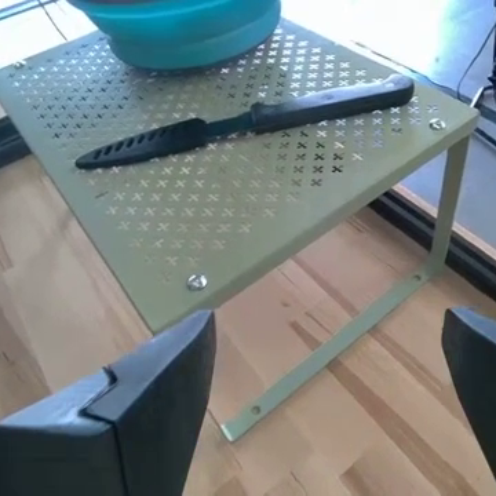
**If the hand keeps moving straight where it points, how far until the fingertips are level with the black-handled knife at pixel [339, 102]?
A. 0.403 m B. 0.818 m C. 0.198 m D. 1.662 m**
C

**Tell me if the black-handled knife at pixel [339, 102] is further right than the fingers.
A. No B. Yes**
B

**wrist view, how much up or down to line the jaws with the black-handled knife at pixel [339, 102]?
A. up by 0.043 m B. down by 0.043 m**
A

